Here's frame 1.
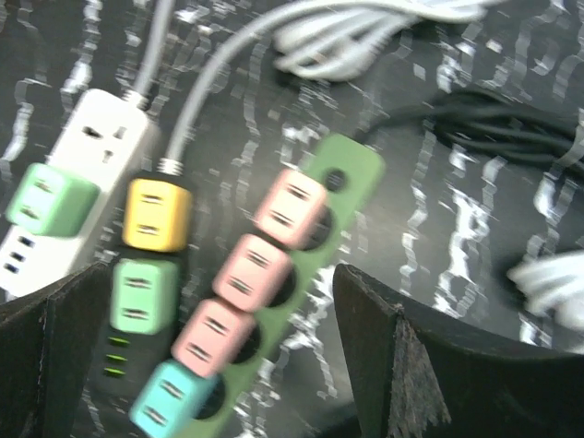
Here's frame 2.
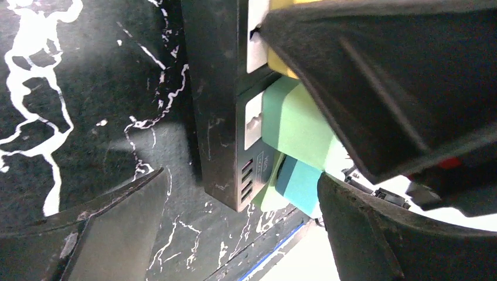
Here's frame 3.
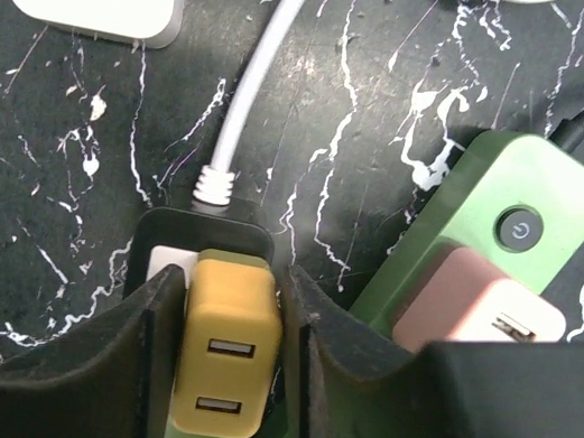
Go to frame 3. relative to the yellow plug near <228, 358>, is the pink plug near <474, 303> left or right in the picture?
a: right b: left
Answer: a
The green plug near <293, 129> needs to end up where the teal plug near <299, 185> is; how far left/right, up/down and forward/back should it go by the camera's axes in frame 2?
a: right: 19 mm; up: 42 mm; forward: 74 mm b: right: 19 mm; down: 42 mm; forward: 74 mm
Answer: b
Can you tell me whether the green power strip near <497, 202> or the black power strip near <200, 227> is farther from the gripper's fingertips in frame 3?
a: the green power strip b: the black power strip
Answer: a
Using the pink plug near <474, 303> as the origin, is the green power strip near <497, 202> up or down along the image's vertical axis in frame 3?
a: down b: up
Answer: b
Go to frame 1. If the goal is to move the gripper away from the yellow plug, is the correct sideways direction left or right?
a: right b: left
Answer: a
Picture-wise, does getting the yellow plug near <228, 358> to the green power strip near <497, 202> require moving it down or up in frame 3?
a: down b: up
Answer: b
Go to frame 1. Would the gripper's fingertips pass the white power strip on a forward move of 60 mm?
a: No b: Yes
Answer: a
